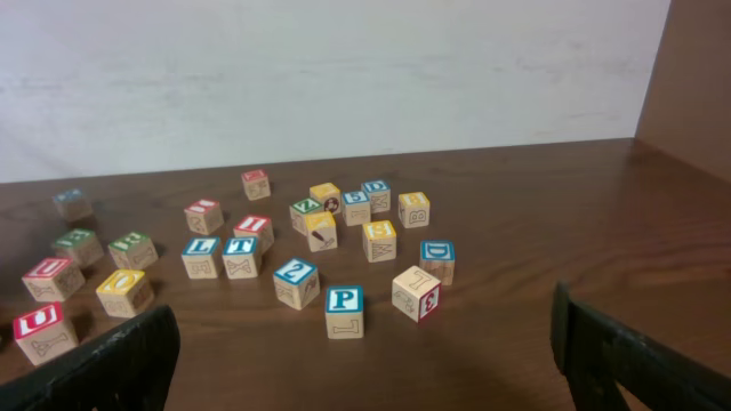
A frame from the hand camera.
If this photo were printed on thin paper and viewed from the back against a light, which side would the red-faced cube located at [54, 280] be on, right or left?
Right

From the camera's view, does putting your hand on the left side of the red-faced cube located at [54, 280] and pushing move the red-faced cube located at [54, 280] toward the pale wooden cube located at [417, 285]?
Yes

